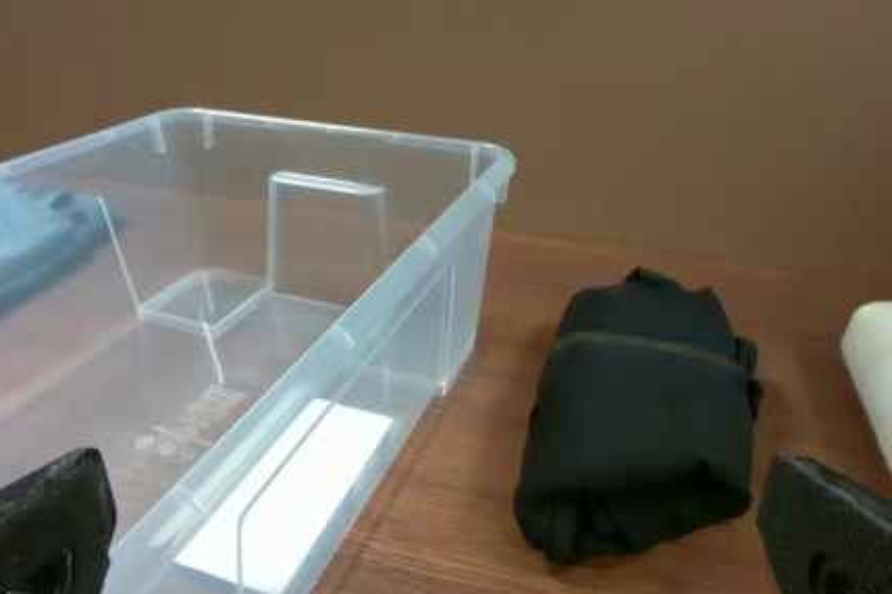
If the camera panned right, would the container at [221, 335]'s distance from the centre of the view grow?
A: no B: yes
B: yes
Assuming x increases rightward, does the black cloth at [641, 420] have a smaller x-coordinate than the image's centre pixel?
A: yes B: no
B: no
